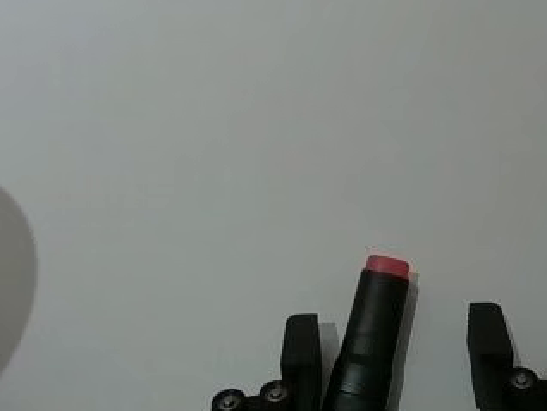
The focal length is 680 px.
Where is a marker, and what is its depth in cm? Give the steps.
Position in the image: (353, 410)
Edge pixels: (333, 369), (390, 380)
Size in pixels = sqrt((390 - 333)^2 + (380 - 369)^2) = 58 px
Real size ≈ 1.4 cm
Depth = focal length * real size / size in pixels = 680 * 1.4 / 58 = 16.4 cm
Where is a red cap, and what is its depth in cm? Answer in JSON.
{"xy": [381, 263], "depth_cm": 18.3}
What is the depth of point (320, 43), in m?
0.224
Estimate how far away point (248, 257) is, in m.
0.195
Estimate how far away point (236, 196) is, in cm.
20.3
